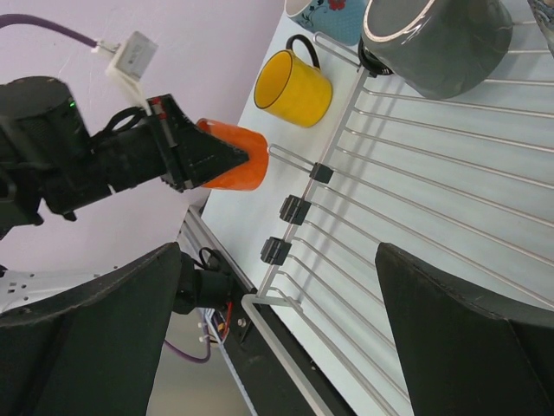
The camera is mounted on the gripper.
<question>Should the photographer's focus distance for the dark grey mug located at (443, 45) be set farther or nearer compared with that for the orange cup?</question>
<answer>Nearer</answer>
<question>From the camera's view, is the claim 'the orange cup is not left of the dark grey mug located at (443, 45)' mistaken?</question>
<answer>Yes</answer>
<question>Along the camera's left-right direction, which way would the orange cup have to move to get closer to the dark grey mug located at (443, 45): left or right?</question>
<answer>Right</answer>
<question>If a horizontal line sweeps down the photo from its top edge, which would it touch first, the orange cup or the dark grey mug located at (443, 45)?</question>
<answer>The dark grey mug</answer>
